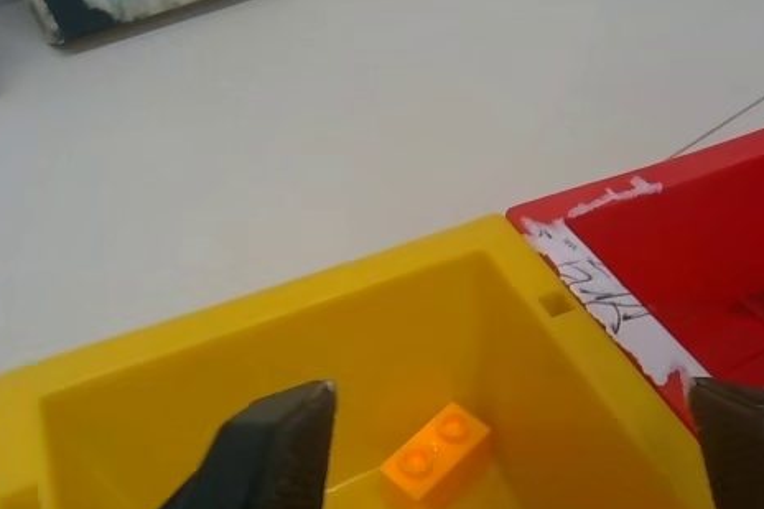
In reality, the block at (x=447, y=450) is 2 cm wide.
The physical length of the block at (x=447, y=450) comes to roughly 3 cm.
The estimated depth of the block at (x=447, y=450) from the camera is 19 cm.
